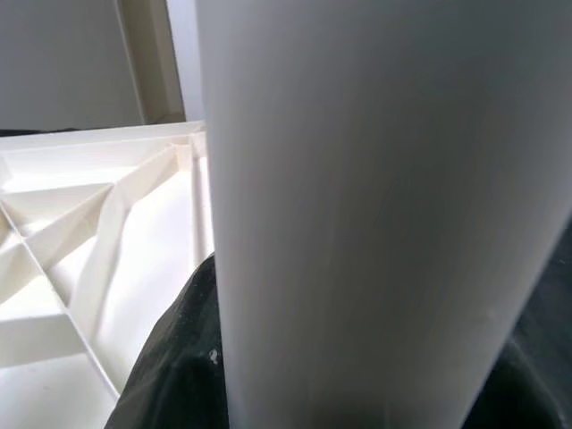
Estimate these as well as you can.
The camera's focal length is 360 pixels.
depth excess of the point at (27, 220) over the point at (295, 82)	25.0cm
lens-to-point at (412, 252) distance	5.1cm
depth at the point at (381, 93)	4.2cm
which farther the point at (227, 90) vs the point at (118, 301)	The point at (118, 301)
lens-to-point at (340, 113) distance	4.4cm
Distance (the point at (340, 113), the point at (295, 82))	0.7cm
